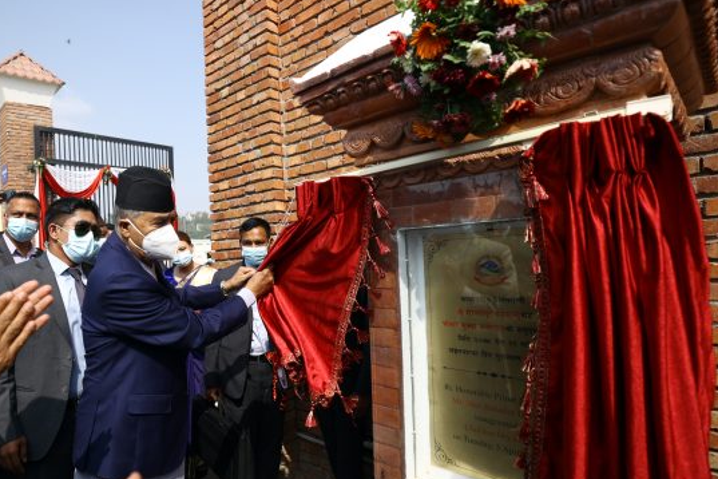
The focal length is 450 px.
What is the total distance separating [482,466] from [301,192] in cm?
163

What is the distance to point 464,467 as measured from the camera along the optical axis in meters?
2.11

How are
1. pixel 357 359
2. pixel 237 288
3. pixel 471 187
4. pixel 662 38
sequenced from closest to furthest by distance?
pixel 662 38, pixel 471 187, pixel 357 359, pixel 237 288

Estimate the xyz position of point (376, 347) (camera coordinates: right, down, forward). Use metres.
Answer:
(0.09, 0.56, 2.34)

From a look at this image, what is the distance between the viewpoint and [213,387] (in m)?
3.60

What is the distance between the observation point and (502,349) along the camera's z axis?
1.97 metres

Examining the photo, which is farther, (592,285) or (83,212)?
(83,212)

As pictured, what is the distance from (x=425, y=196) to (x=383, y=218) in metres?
0.27

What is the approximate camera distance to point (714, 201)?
213cm

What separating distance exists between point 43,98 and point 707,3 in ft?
50.6

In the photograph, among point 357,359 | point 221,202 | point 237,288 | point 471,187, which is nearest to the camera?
point 471,187

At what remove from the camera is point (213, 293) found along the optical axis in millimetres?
2933

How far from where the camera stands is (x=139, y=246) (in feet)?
7.82

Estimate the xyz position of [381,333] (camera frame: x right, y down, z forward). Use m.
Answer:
(0.12, 0.48, 2.31)

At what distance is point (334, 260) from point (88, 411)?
1.45m

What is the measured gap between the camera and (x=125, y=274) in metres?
2.22

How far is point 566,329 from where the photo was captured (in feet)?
5.07

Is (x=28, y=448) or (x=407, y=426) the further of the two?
(x=28, y=448)

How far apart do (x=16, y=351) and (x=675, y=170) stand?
7.64 ft

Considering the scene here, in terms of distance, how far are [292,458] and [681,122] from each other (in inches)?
160

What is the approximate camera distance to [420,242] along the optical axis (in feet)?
7.24

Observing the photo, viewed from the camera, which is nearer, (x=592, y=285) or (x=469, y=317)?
(x=592, y=285)

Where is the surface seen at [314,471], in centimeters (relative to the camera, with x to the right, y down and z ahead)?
(-40, 213, 416)
